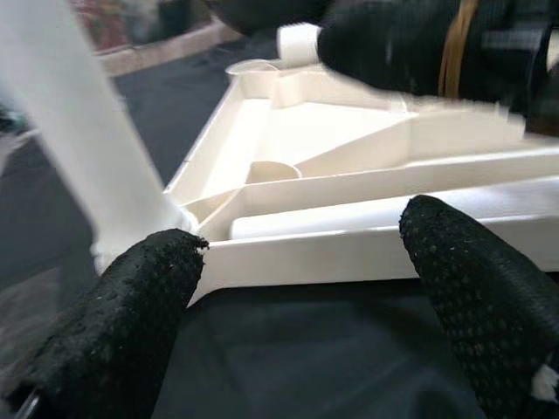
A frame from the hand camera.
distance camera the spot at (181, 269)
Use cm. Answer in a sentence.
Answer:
I'd estimate 8.6 cm.
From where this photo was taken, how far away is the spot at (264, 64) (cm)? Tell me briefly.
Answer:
About 42.8 cm from the camera.
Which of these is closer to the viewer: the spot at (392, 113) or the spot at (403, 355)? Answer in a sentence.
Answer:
The spot at (403, 355) is nearer.
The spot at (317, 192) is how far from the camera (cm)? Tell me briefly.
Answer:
Depth: 19.5 cm.
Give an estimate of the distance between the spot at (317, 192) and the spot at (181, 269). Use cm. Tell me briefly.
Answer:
Just about 11.9 cm.
